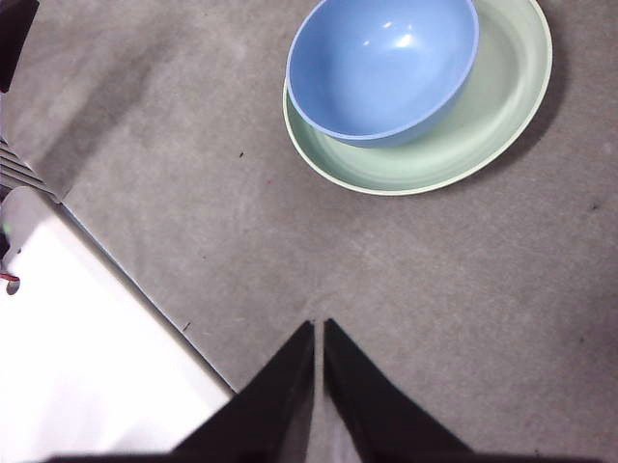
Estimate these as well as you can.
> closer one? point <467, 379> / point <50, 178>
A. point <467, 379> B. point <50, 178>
A. point <467, 379>
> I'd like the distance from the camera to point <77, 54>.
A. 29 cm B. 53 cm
B. 53 cm
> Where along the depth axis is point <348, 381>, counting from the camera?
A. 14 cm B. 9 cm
B. 9 cm
